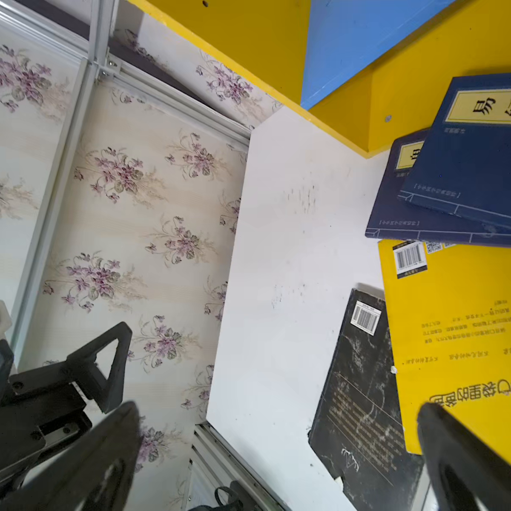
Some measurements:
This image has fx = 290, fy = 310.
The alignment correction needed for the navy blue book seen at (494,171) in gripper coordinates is 0.200 metres right and 0.033 metres up.
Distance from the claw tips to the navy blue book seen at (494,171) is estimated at 0.284 metres.
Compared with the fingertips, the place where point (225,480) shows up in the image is lower.
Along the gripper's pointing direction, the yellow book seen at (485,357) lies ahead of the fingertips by 0.113 metres.
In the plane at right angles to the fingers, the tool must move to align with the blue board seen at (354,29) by 0.082 metres right and 0.146 metres up.
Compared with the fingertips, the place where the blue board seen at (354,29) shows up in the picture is higher.
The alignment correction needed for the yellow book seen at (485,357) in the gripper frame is 0.176 metres right and 0.092 metres down.
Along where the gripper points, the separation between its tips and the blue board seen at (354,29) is 0.288 metres.
